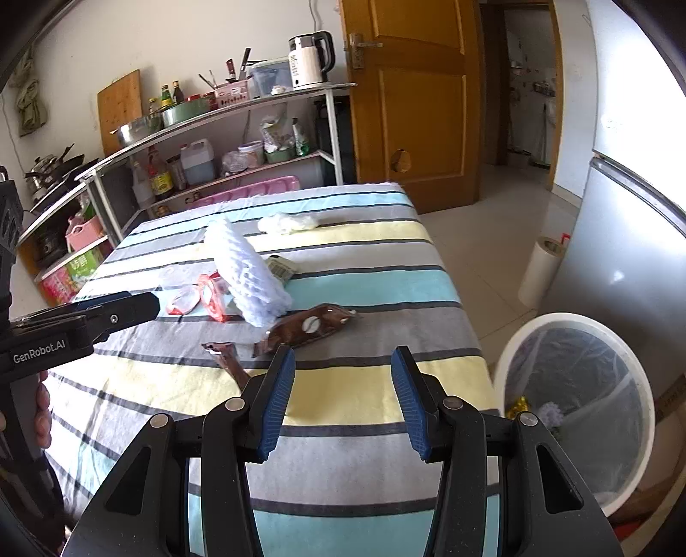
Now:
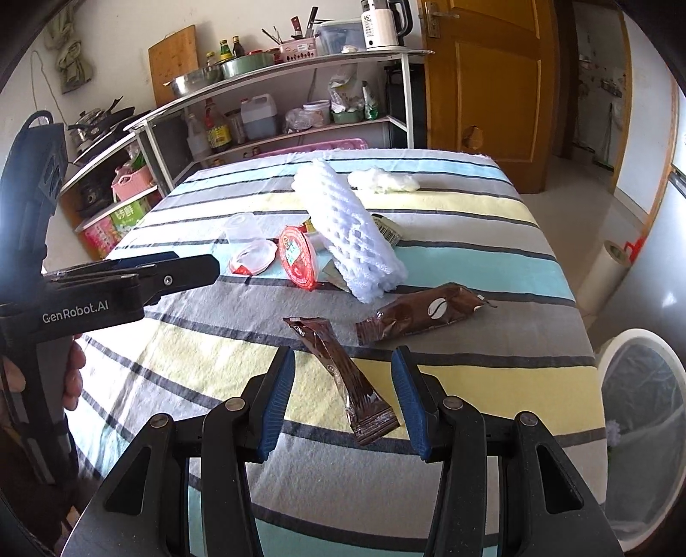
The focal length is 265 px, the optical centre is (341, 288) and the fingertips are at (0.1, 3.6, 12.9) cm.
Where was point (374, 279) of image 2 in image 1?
[258, 308]
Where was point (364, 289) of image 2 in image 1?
[254, 316]
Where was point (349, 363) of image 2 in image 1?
[239, 369]
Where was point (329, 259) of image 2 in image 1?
[232, 296]
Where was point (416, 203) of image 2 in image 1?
[315, 239]
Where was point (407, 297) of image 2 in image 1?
[286, 319]
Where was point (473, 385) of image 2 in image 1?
[345, 382]
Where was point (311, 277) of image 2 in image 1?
[220, 312]
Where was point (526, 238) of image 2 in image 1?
[412, 253]
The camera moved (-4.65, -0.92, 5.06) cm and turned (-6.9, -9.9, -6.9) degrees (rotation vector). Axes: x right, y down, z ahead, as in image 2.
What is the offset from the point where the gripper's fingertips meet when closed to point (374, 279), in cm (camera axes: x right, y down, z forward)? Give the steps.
Match in image 1: (258, 308)
Lens distortion: small
Corrected for the turn = (258, 308) rotated by (6.9, 9.9, 6.9) degrees = (306, 269)
Parallax in x = 306 - 374 = -68 px
Pixels from centre = 306 - 341 = -35 px
Depth = (focal length · move right - pixels from centre · move ahead) / parallax = (265 · (-4.65) - (-35) · 5.06) / (-68) = (-1232.25 - (-177.1)) / (-68) = -1055.15 / (-68) = 15.5 cm
Right of the camera = (x - centre x) · depth / focal length = (374 - 341) · 15.5 / 265 = 1.9 cm
Down from the camera = (y - centre y) · depth / focal length = (279 - 288) · 15.5 / 265 = -0.5 cm
From the fingertips = (right, down, depth) - fingertips = (1.9, -0.5, 15.5) - (0.1, 3.6, 12.9) = (1.8, -4.1, 2.6) cm
If I closed now, would that point be between the fingertips? no
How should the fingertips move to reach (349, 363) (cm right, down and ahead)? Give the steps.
Match in image 1: (239, 369)
Lens distortion: too large to triangulate
Depth ≈ 12.3 cm
Right of the camera = (x - centre x) · depth / focal length = (349 - 341) · 12.3 / 265 = 0.4 cm
Down from the camera = (y - centre y) · depth / focal length = (363 - 288) · 12.3 / 265 = 3.5 cm
From the fingertips = (right, down, depth) - fingertips = (0.4, 3.5, 12.3) - (0.1, 3.6, 12.9) = (0.3, -0.1, -0.6) cm
If I closed now, would that point be between the fingertips? yes
